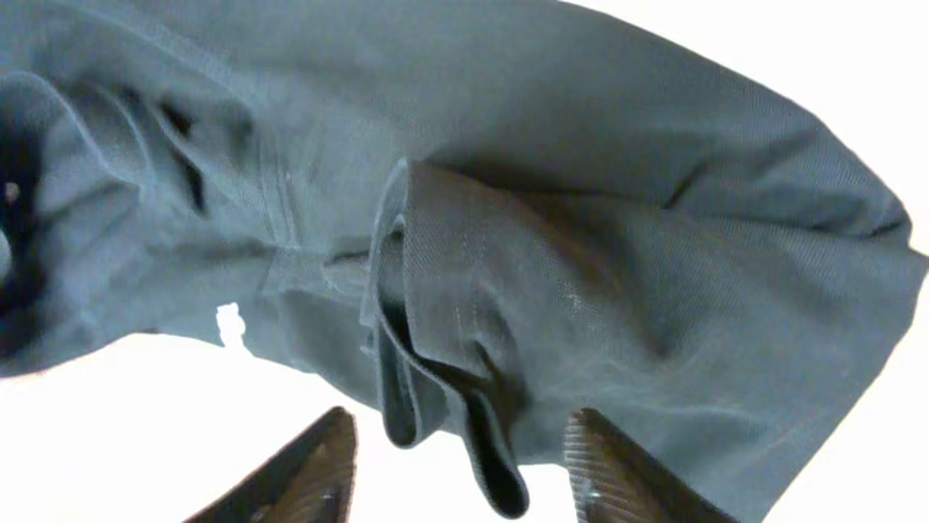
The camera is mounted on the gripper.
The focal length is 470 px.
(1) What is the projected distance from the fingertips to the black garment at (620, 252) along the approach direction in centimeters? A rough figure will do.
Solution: 5 cm
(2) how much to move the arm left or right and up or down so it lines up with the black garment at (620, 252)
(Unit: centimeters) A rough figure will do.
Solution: 5 cm to the right, 2 cm up
